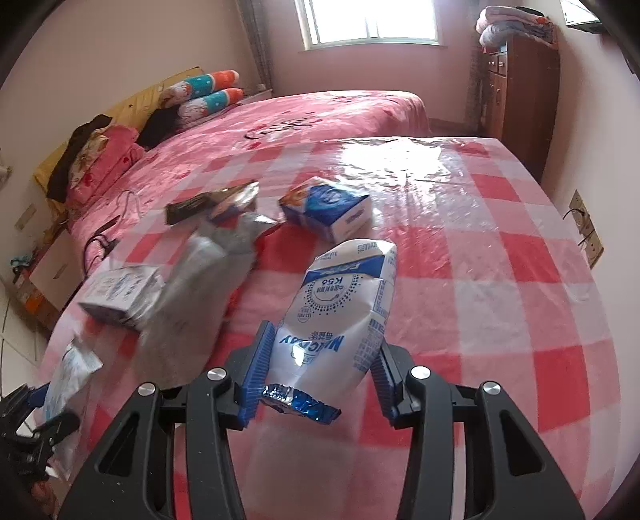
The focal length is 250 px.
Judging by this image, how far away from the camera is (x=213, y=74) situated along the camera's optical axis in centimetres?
150.3

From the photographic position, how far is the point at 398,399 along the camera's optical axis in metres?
0.069

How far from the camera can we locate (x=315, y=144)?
37.7 centimetres

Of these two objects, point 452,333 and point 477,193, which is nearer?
point 452,333

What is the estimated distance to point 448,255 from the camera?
17.8cm

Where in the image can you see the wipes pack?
(68,376)

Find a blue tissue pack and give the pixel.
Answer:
(328, 208)

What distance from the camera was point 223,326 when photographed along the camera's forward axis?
0.562 feet

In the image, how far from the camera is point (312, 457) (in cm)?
10.3

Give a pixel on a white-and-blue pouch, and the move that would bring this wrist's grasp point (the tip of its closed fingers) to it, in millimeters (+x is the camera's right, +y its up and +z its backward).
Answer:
[340, 304], offset (7, 20, 25)

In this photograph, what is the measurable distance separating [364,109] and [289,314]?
99.0cm

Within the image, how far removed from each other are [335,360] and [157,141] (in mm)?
2216

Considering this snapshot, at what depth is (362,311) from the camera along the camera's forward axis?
0.098 meters

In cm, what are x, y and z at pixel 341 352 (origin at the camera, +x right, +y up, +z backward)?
(0.7, -3.3, -9.0)

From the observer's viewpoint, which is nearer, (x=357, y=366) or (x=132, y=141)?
(x=357, y=366)

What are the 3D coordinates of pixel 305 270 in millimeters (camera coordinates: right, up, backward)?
(-14, -4, -196)

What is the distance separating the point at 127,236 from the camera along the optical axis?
0.308 m

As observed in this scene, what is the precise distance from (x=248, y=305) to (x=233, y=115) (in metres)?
1.762

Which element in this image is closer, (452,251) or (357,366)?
(357,366)

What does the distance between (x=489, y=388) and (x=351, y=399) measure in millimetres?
82
